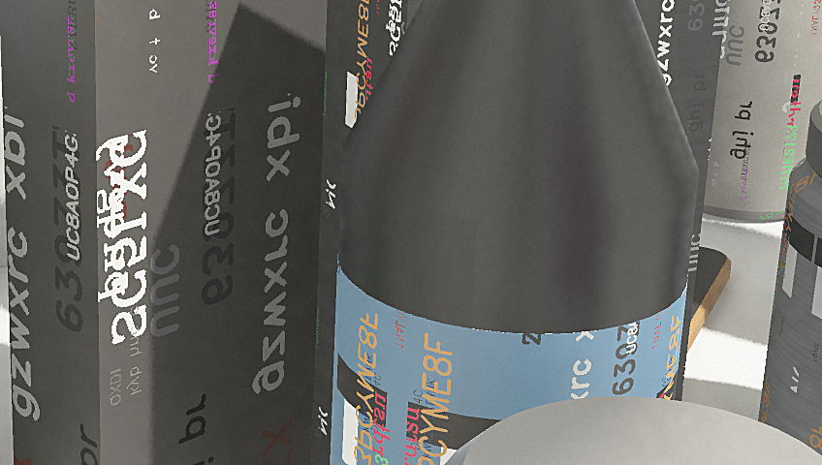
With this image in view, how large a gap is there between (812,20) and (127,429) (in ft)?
1.13

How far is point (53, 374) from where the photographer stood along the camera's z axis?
47.2 centimetres

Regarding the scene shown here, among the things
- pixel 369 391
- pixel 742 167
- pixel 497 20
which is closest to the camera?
pixel 497 20

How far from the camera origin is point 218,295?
48.2 centimetres

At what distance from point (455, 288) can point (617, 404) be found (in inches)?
1.44

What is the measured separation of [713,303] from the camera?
2.131ft

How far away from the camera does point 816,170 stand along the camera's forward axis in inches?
19.36

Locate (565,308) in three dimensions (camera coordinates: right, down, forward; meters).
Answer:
(0.026, 0.013, 0.322)

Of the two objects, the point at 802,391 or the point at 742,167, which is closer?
the point at 802,391

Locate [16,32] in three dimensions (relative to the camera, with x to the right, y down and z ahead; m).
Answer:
(-0.093, -0.047, 0.448)

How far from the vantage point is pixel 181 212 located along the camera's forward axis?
18.25 inches

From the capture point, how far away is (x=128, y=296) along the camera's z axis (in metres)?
0.46

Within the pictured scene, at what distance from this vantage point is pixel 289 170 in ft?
1.60

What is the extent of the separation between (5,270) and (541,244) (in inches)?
14.69

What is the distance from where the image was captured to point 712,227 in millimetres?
727

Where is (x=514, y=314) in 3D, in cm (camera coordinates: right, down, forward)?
(1.8, 1.4, 32.2)

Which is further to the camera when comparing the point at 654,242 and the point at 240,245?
the point at 240,245

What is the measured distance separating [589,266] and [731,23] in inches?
15.85

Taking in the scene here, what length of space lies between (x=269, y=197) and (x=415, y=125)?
166 mm

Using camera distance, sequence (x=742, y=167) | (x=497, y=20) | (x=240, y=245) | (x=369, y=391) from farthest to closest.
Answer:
1. (x=742, y=167)
2. (x=240, y=245)
3. (x=369, y=391)
4. (x=497, y=20)

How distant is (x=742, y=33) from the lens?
27.71 inches

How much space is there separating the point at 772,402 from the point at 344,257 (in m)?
0.21
